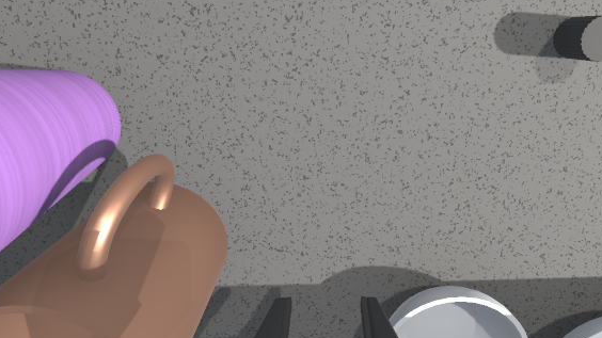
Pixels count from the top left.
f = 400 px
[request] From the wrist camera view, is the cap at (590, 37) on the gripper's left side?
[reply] No.
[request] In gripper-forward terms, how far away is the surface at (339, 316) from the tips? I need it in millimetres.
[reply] About 104 mm, forward only.
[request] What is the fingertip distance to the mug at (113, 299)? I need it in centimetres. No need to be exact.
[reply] Something like 8 cm.
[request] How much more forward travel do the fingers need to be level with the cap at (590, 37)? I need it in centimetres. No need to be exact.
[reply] About 8 cm, forward only.
